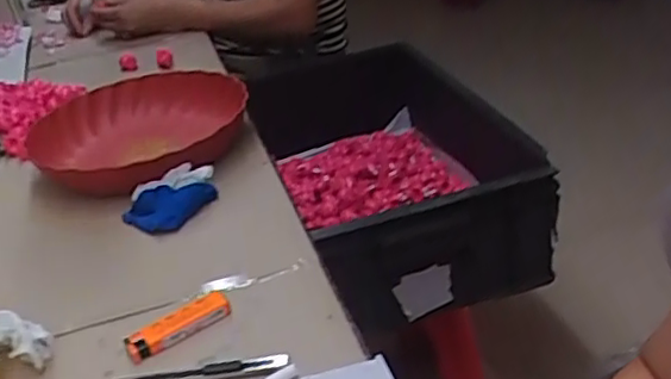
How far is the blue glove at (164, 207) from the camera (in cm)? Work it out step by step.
Edges: (131, 206), (216, 199)
Real size ≈ 8.2 cm
Size in pixels = √((216 - 131)² + (206 - 199)²) = 85 px
Focal length ≈ 710 px
Depth = focal length · real size / size in pixels = 710 · 8.2 / 85 = 68.5 cm
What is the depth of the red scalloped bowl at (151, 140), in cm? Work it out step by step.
Edges: (34, 166), (246, 88)
Real size ≈ 24.9 cm
Size in pixels = √((246 - 34)² + (166 - 88)²) = 226 px
Depth = focal length · real size / size in pixels = 710 · 24.9 / 226 = 78.2 cm
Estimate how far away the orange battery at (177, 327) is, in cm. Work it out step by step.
Edges: (127, 353), (227, 299)
Real size ≈ 8.5 cm
Size in pixels = √((227 - 127)² + (353 - 299)²) = 114 px
Depth = focal length · real size / size in pixels = 710 · 8.5 / 114 = 52.9 cm
